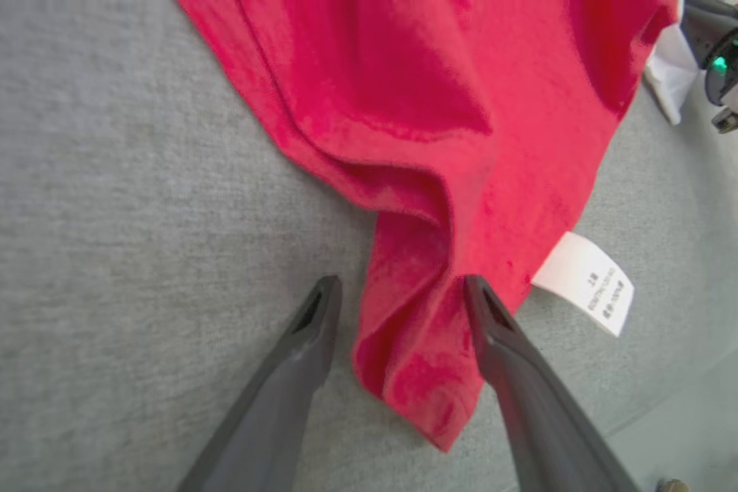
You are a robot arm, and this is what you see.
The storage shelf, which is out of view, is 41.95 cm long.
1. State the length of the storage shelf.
The storage shelf is 41.95 cm long.
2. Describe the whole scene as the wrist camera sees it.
A crumpled red cloth lies on a grey surface, with a white printed tag sticking out from its right edge. Two dark gripper fingers reach in from the bottom, on either side of the cloth's lower end. At the upper right, part of a dark device with a small green light is visible near another white piece.
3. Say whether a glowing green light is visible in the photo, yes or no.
Yes, a small green light is glowing near the upper right corner.
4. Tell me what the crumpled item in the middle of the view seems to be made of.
Soft woven fabric
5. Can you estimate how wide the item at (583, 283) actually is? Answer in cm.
3.2cm
